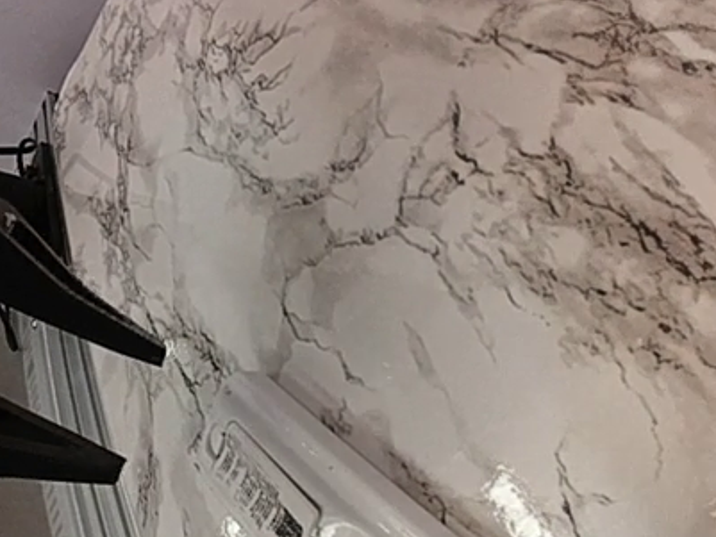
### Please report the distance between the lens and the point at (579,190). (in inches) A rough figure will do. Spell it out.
Six inches

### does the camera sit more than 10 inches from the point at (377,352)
Nope

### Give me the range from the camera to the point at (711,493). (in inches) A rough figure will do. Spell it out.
Four inches

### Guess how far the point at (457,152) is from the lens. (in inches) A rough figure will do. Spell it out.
Seven inches

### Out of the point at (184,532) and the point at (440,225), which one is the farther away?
The point at (184,532)

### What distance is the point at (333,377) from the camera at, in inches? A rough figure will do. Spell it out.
Eight inches

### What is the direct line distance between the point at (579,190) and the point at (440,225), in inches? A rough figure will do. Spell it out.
Two inches

